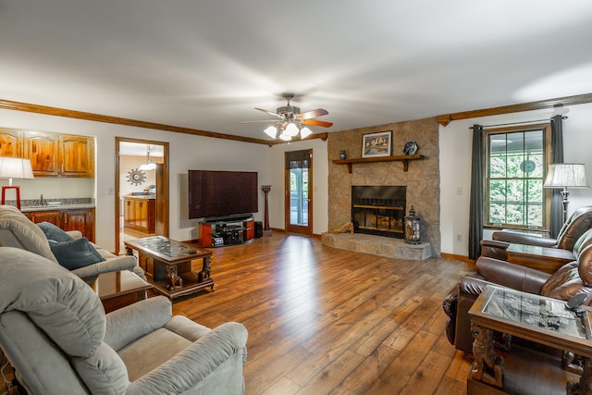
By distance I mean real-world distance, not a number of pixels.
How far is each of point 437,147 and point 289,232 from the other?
4.04m

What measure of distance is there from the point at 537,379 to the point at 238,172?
594 cm

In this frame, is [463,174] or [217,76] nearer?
[217,76]

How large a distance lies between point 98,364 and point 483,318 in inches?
69.5

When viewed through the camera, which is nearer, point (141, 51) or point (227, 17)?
point (227, 17)

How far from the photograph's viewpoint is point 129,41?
7.98ft

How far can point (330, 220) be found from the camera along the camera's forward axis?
22.0 feet

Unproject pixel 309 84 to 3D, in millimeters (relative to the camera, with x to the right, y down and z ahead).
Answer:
(160, -1349, 3463)

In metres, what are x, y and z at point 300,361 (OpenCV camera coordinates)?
(0.03, 1.20, 2.12)

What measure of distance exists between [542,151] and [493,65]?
2176 millimetres

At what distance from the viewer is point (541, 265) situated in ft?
8.66

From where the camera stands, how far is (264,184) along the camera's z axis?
7.83 metres

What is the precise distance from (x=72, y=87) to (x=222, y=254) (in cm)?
327

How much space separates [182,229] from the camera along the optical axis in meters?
6.24

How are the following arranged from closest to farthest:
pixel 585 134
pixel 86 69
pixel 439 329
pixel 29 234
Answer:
1. pixel 29 234
2. pixel 439 329
3. pixel 86 69
4. pixel 585 134

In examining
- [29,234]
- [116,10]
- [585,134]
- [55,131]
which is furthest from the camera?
[55,131]

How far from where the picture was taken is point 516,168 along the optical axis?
449 cm

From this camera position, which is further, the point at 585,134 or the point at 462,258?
the point at 462,258

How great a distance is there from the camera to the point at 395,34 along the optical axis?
2.34 metres

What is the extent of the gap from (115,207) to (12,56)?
117 inches

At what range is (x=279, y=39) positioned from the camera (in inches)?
95.0

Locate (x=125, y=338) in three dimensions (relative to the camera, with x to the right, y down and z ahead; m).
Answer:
(-0.88, 0.73, 1.50)

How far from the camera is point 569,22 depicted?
2180mm
